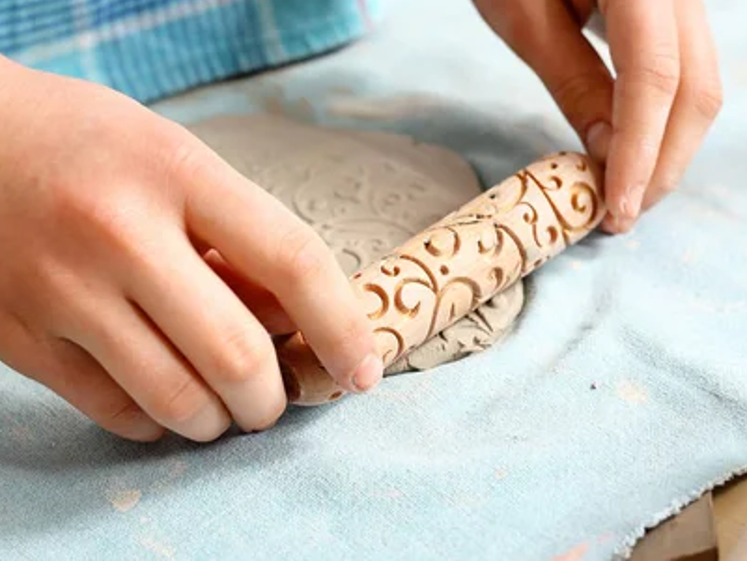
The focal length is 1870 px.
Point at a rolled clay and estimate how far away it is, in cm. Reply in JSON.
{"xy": [366, 204], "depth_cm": 61.7}
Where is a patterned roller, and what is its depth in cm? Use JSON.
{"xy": [462, 262], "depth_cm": 54.9}
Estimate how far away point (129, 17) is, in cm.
71.3
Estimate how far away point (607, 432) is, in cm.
52.4
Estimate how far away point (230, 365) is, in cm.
49.0
